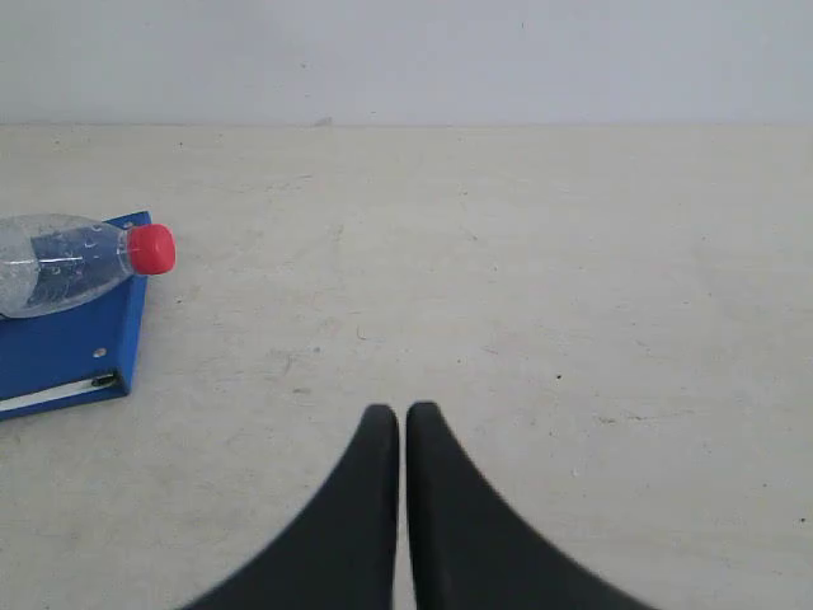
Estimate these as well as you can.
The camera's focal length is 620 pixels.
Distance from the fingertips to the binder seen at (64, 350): 33.4 cm.
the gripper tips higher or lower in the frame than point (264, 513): Higher.
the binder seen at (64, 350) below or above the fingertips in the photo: Above.
